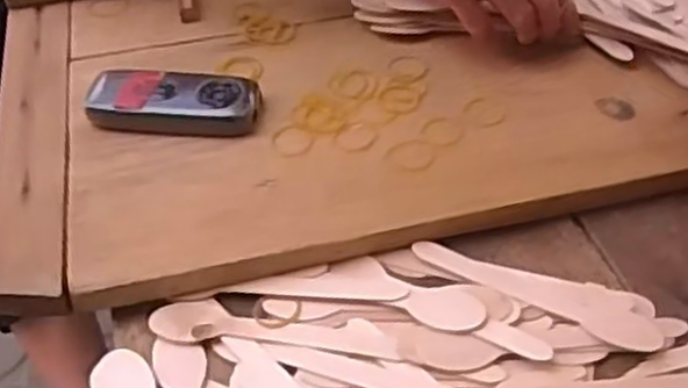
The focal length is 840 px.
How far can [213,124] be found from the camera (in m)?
0.580

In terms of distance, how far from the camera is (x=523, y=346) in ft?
1.496

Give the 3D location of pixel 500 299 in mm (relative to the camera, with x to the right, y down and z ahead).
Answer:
(92, 62, 485)

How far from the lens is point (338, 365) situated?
0.468 metres

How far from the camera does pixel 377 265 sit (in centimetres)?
51.4

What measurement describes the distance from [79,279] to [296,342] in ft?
0.428

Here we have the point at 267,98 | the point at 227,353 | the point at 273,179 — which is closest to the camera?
the point at 227,353

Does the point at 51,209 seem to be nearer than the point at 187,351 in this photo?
No

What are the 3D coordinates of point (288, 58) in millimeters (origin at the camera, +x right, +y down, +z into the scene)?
(-39, -99, 630)

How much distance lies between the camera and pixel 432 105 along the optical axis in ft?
1.918

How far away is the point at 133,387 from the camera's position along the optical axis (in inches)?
18.87

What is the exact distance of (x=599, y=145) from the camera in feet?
1.816

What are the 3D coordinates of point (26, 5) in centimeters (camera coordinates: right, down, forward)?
(-24.7, -14.8, 70.0)

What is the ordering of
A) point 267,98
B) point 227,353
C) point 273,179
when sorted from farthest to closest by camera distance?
point 267,98 > point 273,179 > point 227,353

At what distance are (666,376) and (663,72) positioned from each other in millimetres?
248

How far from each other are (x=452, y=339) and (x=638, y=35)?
0.959ft

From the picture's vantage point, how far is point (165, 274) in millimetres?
501

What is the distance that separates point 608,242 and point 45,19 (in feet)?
1.519

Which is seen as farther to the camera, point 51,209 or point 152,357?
point 51,209

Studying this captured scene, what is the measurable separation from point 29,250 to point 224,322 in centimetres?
12.6

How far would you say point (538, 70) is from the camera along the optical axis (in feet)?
1.984

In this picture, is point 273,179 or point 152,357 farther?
point 273,179

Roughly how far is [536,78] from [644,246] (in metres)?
0.153
